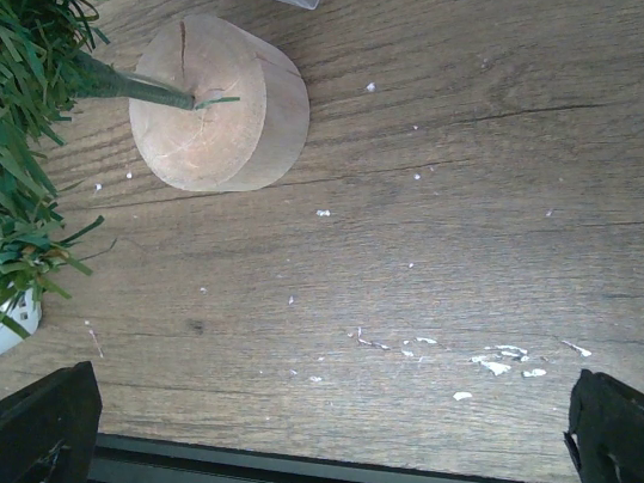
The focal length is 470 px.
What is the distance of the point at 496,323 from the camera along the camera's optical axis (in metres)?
0.25

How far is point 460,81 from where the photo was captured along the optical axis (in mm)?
242

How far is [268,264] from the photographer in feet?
1.00

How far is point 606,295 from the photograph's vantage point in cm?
22.3

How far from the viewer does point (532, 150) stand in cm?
23.0

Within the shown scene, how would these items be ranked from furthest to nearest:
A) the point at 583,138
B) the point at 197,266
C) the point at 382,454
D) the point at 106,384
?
the point at 106,384 → the point at 197,266 → the point at 382,454 → the point at 583,138

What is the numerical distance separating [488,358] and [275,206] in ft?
0.51

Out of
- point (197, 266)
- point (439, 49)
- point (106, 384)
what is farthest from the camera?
point (106, 384)

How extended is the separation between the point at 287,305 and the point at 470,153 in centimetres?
14.5

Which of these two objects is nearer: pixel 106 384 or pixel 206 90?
pixel 206 90

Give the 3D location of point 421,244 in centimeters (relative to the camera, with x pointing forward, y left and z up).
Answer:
(26.0, -5.6, -0.2)

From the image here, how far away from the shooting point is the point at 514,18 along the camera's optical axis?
0.23 meters

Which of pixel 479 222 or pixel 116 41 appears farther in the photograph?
pixel 116 41

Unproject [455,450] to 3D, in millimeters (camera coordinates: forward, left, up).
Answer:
(263, -77, -119)

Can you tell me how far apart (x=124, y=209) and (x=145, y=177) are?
1.25 inches

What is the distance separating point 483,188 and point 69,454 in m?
0.21

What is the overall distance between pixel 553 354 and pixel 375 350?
98mm

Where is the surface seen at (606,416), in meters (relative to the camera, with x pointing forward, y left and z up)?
(0.083, -0.052, -0.032)

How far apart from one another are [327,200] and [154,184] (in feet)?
0.45

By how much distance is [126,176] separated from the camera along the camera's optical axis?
1.147 feet

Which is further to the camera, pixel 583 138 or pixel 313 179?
pixel 313 179

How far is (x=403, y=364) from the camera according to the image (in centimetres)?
27.2

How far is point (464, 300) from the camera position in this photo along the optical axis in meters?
0.25
